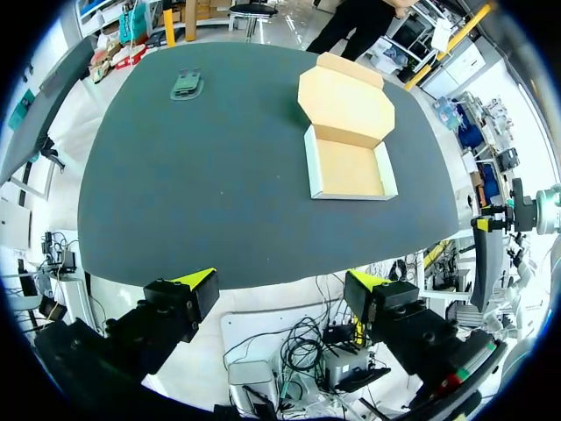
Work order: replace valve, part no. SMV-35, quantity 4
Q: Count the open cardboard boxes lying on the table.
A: There is one open box on the table.
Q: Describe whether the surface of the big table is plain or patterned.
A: The tabletop is plain, with no printed pattern.
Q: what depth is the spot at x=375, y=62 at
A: 78.9 inches.
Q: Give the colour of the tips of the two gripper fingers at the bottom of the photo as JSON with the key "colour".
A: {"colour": "yellow"}
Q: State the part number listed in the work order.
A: SMV-35
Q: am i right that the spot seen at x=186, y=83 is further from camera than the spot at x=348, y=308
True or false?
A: False.
